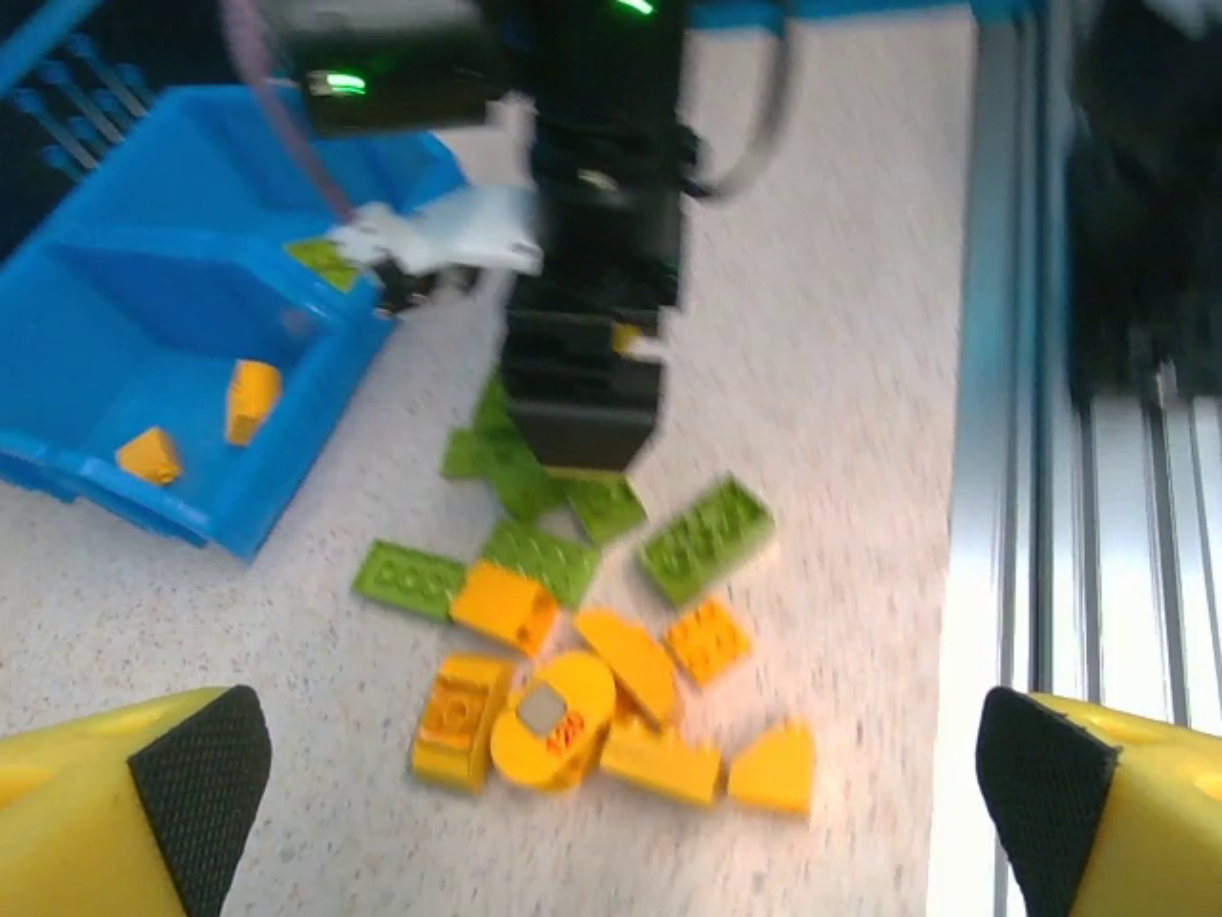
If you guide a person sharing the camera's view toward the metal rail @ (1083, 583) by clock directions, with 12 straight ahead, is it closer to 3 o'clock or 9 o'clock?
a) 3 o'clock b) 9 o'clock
a

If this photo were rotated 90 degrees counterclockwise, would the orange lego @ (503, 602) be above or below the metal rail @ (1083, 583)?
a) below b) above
a

